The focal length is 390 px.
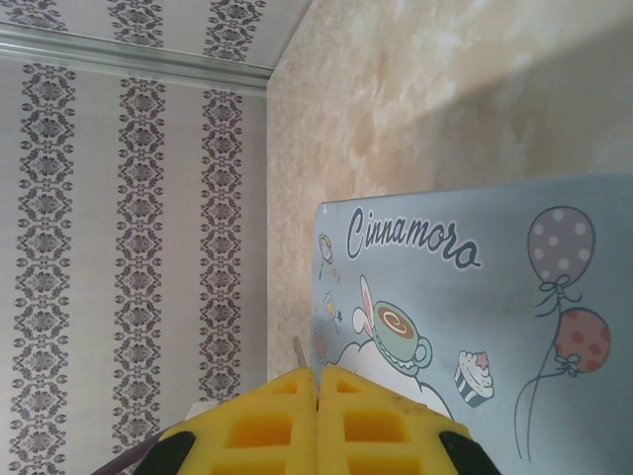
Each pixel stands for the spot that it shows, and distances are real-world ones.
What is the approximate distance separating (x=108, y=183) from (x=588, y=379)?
0.687m

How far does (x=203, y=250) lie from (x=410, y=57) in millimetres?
506

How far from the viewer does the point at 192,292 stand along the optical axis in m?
0.665

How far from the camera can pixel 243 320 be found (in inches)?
27.19

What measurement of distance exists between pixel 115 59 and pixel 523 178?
66.5 cm

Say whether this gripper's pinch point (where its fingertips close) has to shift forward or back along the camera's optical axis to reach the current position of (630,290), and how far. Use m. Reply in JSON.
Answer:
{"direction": "back", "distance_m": 0.024}

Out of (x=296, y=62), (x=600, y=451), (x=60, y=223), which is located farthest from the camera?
(x=60, y=223)

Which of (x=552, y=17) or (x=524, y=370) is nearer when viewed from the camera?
(x=524, y=370)

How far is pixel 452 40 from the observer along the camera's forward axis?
0.743ft

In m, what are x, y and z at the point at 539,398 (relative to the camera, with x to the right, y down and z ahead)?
(0.050, 0.035, 0.087)

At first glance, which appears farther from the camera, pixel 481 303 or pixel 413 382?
pixel 413 382

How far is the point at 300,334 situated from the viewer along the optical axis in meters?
0.483

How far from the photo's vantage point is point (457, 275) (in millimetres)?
112

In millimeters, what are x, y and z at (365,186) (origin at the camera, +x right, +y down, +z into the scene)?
(41, -46, 327)

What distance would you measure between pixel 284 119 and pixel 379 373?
473 mm

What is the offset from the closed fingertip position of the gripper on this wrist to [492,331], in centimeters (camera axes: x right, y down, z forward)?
(4.5, -1.2, 0.6)

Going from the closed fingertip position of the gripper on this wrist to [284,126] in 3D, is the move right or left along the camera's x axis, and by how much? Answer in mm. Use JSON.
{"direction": "left", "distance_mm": 47}

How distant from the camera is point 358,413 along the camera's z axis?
7.1 centimetres

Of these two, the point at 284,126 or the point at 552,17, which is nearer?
the point at 552,17

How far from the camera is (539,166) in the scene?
0.564 feet

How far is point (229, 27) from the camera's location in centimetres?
57.6

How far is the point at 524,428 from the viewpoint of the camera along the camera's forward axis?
0.090 m

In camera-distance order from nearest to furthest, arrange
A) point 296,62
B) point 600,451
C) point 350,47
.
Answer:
point 600,451, point 350,47, point 296,62

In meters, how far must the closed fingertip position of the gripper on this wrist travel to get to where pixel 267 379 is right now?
0.648

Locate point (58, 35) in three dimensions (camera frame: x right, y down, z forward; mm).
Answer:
(-392, -314, 584)

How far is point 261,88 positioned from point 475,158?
23.00 inches

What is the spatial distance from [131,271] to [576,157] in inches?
24.96
